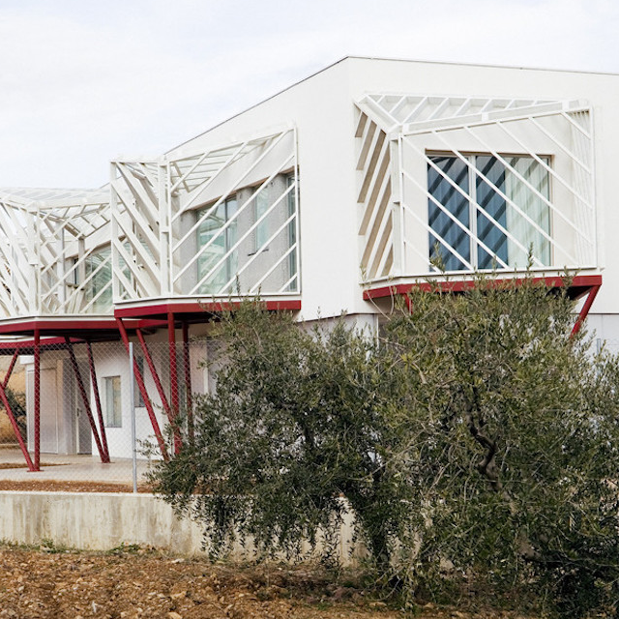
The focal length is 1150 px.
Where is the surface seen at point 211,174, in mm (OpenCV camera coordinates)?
(-1747, -2400, 20455)

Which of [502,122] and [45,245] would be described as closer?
[502,122]

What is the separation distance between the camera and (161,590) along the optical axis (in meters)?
11.1

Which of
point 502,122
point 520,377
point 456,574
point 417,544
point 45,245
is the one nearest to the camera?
point 520,377

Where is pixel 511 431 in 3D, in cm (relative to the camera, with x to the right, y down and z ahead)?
(120, 73, 691)

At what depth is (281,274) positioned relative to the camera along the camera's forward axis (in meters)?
19.1

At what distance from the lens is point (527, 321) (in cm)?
746

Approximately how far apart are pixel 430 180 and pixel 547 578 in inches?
440

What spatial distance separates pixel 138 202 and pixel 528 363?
13338mm

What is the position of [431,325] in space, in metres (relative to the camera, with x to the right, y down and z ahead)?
(0.82, 0.11, 7.79)

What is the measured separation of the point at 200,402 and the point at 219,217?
33.8 ft

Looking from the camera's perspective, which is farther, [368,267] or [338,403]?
[368,267]

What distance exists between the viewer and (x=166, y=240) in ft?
60.2

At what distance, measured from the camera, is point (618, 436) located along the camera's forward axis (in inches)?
279

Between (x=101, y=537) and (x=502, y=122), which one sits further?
(x=502, y=122)

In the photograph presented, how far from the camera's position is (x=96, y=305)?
76.2 feet

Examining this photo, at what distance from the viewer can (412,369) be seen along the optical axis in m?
7.48

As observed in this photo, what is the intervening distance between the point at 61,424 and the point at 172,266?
11.0 m

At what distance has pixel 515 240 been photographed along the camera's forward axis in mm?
16850

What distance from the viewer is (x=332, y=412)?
34.2 feet

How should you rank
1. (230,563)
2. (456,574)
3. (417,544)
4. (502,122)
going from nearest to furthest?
(456,574), (417,544), (230,563), (502,122)

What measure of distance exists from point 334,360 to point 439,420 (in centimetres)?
322

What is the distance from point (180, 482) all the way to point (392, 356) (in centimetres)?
286
